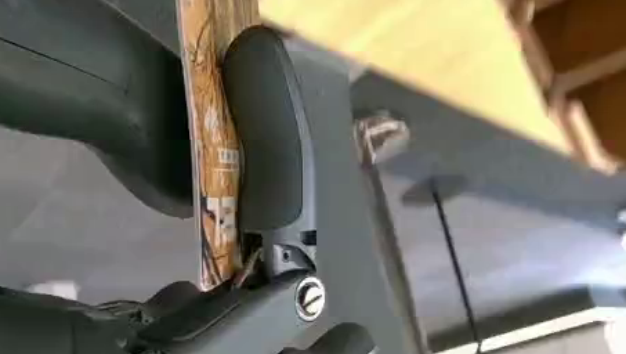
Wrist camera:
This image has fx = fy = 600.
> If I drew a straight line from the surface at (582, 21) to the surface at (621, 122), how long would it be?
3.5 cm
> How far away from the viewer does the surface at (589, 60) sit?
17.1 cm
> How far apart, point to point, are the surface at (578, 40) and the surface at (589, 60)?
0.7 cm
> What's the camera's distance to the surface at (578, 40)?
17.4 cm
